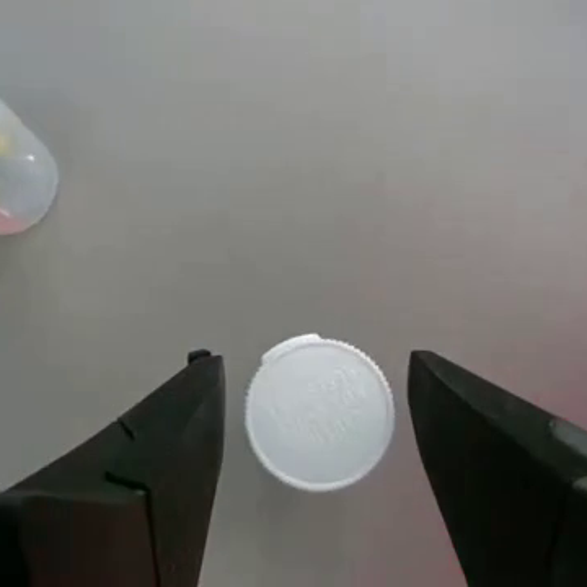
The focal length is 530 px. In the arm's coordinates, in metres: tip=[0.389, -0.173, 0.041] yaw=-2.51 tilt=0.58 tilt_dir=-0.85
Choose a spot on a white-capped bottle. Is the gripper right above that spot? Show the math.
White-capped bottle: pixel (320, 413)
Where the gripper would land: (332, 385)
Offset right in the picture ≈ -0.002 m
Offset up in the picture ≈ -0.006 m
Picture right, in the arm's axes = (cos(yaw), sin(yaw)) = (cos(-2.51), sin(-2.51)) = (-0.807, -0.590)
Picture up, in the arm's axes = (-sin(yaw), cos(yaw)) = (0.590, -0.807)
Move = offset right × picture right + offset up × picture up = -0.002 × (-0.807, -0.590) + (-0.006) × (0.590, -0.807) = (-0.002, 0.006) m
New position = tip + move = (0.389, -0.173) + (-0.002, 0.006) = (0.387, -0.167) m
Length of the move = √((-0.002)² + 0.006²) = 0.006 m
Lined up (within 0.02 m)? 0.006 < 0.02, so yes
